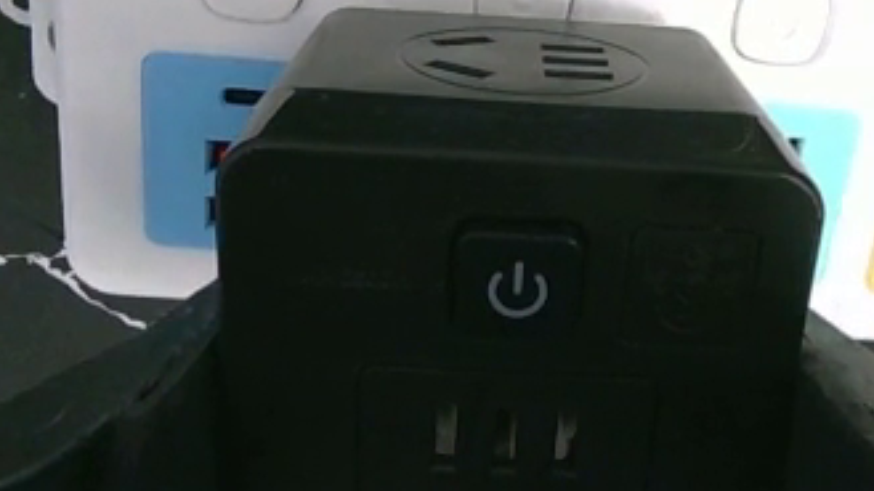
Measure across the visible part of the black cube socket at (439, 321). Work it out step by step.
Physical size ≈ 5.7 cm
Endpoints: (223, 312), (799, 337)
Size in the image = √((799 - 223)² + (337 - 312)²) = 577 px
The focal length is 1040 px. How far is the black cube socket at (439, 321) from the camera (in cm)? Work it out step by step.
Distance = focal length · physical size / size in the image = 1040 · 5.7 / 577 = 10.3 cm
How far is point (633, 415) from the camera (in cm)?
10.7
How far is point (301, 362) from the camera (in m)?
0.103
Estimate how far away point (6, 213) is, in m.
0.201
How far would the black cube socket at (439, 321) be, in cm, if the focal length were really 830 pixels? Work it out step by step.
Distance = focal length · physical size / size in the image = 830 · 5.7 / 577 = 8.2 cm
